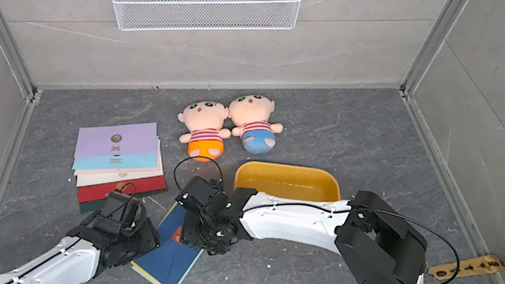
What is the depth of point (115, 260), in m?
0.673
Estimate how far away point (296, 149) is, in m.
1.086
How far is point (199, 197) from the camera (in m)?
0.722
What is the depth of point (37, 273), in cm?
51.3
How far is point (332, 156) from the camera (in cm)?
107.1
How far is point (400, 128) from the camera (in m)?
1.138
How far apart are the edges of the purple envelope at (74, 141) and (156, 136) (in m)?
0.225
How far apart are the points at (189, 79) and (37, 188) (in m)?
0.541
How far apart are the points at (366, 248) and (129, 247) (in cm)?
43.9
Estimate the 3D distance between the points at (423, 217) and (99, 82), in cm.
97.4
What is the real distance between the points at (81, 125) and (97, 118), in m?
0.050
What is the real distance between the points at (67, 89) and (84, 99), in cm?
7.2
